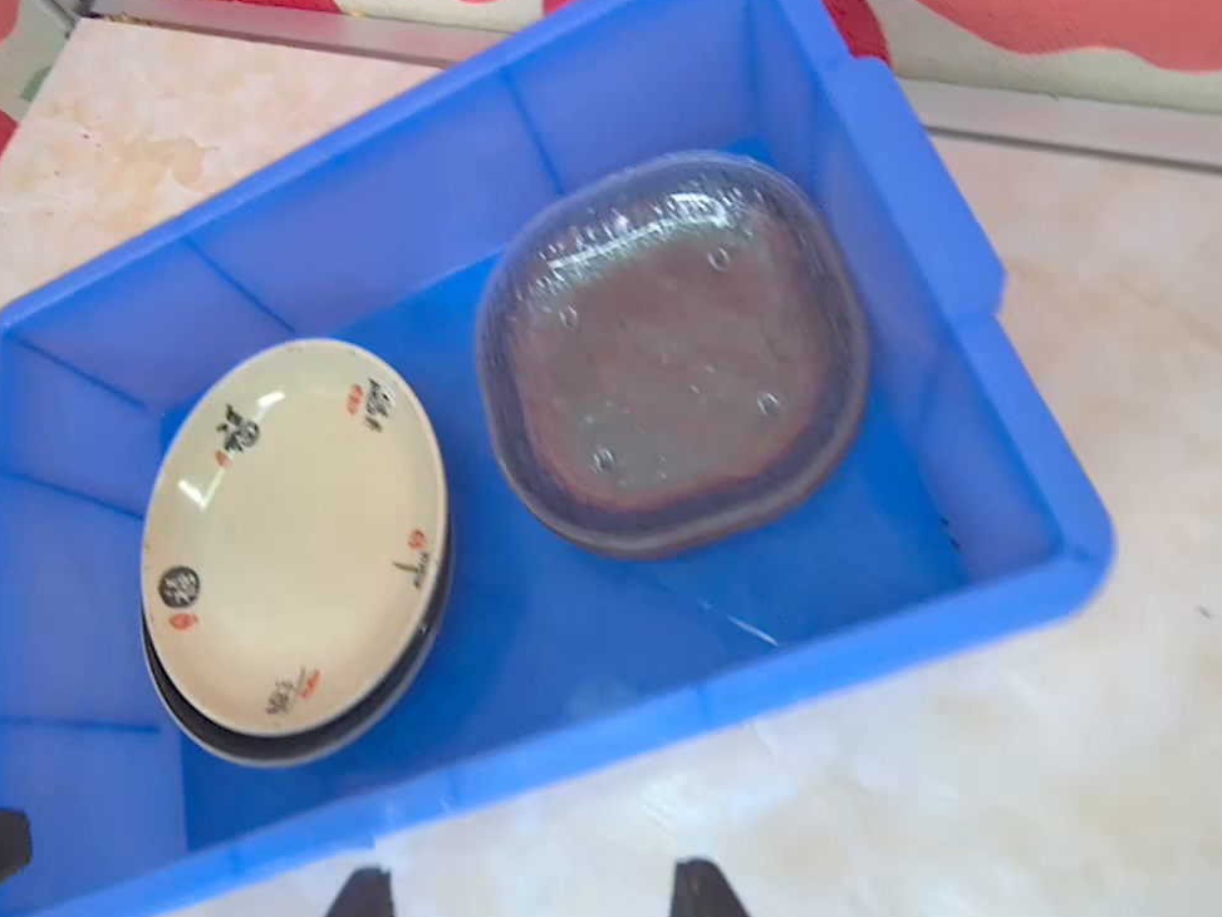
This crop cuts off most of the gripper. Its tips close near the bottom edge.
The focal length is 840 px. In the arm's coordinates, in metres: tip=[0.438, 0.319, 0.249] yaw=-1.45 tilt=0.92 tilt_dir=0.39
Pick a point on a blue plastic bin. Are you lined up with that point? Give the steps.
Blue plastic bin: pixel (524, 773)
Where the gripper would land if lowered straight down: (736, 847)
Error right in the picture ~ -0.046 m
Error up in the picture ~ 0.020 m
Picture right, in the arm's axes = (cos(yaw), sin(yaw)) = (cos(-1.45), sin(-1.45)) = (0.121, -0.993)
Picture up, in the arm's axes = (-sin(yaw), cos(yaw)) = (0.993, 0.121)
Move = error right * picture right + error up * picture up = -0.046 * (0.121, -0.993) + 0.020 * (0.993, 0.121) = (0.014, 0.048) m
New position = tip + move = (0.438, 0.319) + (0.014, 0.048) = (0.452, 0.367) m
Length of the move = sqrt(0.014**2 + 0.048**2) = 0.050 m
Lined up (within 0.02 m)? 0.050 >= 0.02, so no
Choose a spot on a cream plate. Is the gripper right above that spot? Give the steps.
Cream plate: pixel (294, 547)
Where the gripper would land if lowered straight down: (736, 847)
Error right in the picture ~ -0.181 m
Error up in the picture ~ 0.115 m
Picture right, in the arm's axes = (cos(yaw), sin(yaw)) = (cos(-1.45), sin(-1.45)) = (0.121, -0.993)
Picture up, in the arm's axes = (-sin(yaw), cos(yaw)) = (0.993, 0.121)
Move = error right * picture right + error up * picture up = -0.181 * (0.121, -0.993) + 0.115 * (0.993, 0.121) = (0.092, 0.194) m
New position = tip + move = (0.438, 0.319) + (0.092, 0.194) = (0.530, 0.513) m
Length of the move = sqrt(0.092**2 + 0.194**2) = 0.215 m
Lined up (within 0.02 m)? 0.215 >= 0.02, so no
